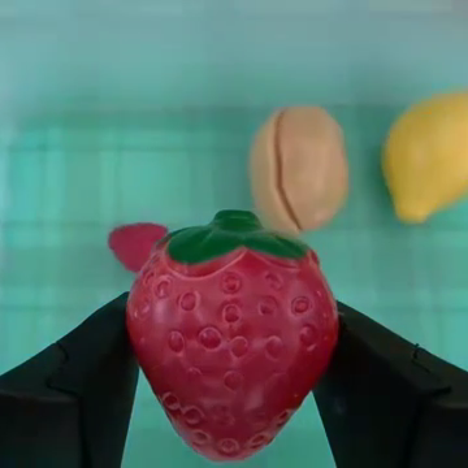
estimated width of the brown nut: 1.5 inches
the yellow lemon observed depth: 6.5 inches
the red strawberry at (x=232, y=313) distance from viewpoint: 2.7 inches
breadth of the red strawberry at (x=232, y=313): 1.4 inches
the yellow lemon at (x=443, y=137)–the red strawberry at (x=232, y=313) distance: 5.7 inches
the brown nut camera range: 6.4 inches
